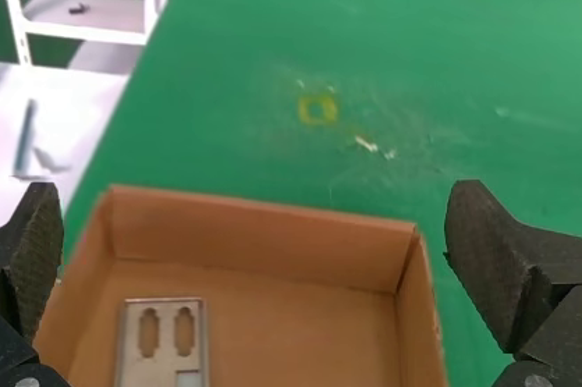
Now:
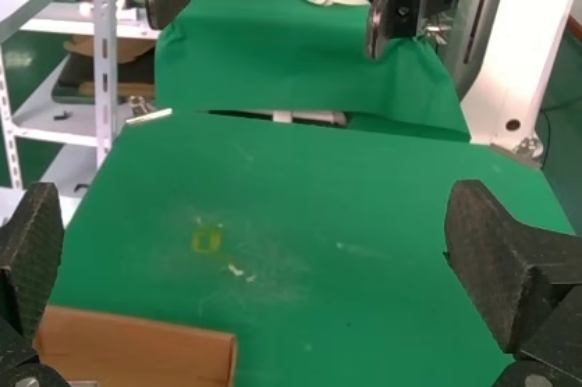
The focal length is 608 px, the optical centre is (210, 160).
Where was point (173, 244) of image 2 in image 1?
[273, 112]
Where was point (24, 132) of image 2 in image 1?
[36, 27]
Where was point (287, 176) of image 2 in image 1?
[406, 30]
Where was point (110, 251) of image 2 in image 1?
[188, 121]
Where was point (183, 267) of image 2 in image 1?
[293, 141]
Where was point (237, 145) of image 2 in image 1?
out of view
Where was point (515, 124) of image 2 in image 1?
out of view
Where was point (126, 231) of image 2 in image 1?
[205, 97]
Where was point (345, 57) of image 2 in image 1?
out of view
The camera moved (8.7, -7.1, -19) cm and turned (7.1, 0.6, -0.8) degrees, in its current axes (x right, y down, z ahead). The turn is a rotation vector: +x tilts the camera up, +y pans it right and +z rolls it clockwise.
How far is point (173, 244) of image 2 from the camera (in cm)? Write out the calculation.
In image 1: (273, 112)
Lens distortion: small
With the camera's turn undone = (273, 112) rotated by (-7.1, -0.6, 0.8) degrees = (267, 188)
Parallax in x = 267 - 173 = 94 px
Pixels from centre = 267 - 210 = 57 px
Depth = (focal length × move right - pixels from centre × move ahead) / parallax = (608 × 8.7 - 57 × (-19)) / 94 = (5289.6 - (-1083)) / 94 = 6372.6 / 94 = 67.8 cm
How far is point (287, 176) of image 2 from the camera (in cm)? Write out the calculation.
In image 1: (406, 30)
Lens distortion: small
With the camera's turn undone = (406, 30) rotated by (-7.1, -0.6, 0.8) degrees = (397, 110)
Parallax in x = 397 - 287 = 110 px
Pixels from centre = 397 - 210 = 187 px
Depth = (focal length × move right - pixels from centre × move ahead) / parallax = (608 × 8.7 - 187 × (-19)) / 110 = (5289.6 - (-3553)) / 110 = 8842.6 / 110 = 80.4 cm
